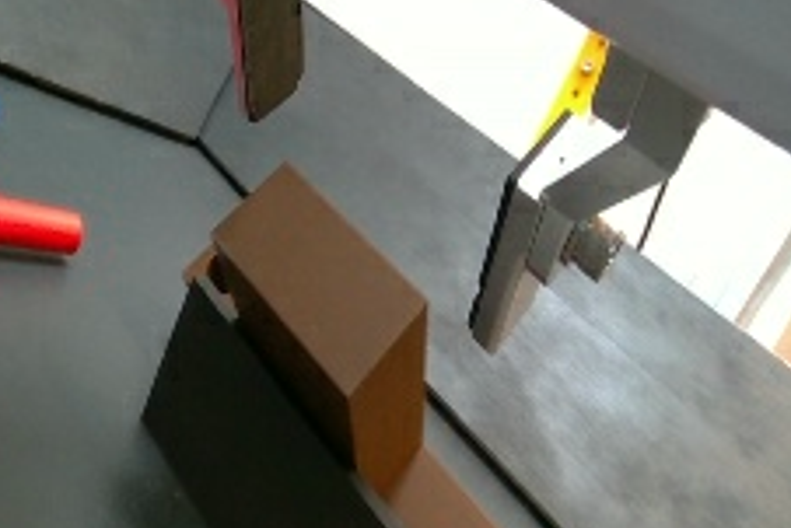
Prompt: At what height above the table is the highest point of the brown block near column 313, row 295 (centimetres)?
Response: 9.1 cm

